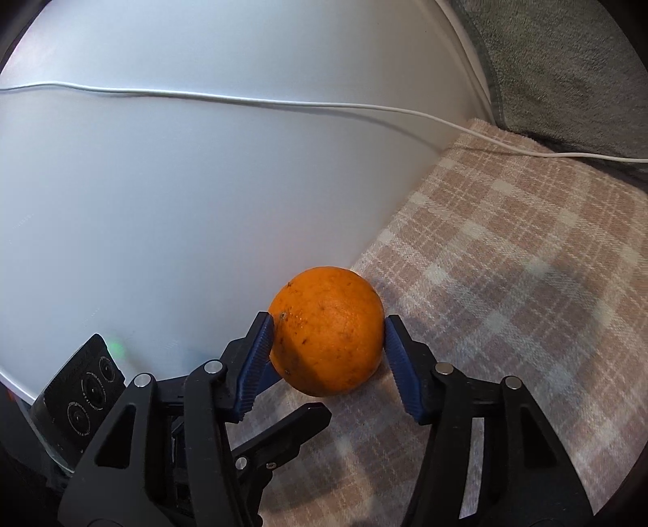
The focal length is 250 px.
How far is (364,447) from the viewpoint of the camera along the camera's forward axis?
82 millimetres

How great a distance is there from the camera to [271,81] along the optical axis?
105 millimetres

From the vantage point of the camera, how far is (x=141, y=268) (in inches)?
4.90

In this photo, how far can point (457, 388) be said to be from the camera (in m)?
0.06

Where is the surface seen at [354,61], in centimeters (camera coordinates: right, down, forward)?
(1.6, -11.2, 11.1)

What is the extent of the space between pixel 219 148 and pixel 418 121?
5.00 inches

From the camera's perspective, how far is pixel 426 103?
137 millimetres

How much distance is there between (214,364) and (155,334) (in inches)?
4.57

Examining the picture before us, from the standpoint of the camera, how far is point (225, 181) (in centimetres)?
12.4

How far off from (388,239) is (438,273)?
0.126 feet

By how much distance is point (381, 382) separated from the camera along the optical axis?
97mm

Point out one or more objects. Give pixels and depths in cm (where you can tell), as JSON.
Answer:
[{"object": "white cable", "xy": [284, 102]}, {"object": "plaid cloth", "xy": [506, 264], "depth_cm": 8.1}]

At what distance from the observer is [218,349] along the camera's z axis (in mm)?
176

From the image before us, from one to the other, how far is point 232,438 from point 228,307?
0.10m

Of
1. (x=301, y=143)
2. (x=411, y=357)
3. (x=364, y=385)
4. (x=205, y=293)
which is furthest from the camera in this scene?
(x=205, y=293)

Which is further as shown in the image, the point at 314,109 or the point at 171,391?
the point at 314,109

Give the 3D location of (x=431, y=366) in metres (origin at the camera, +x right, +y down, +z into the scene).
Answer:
(0.037, 0.039, 0.076)

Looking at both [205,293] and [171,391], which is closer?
[171,391]
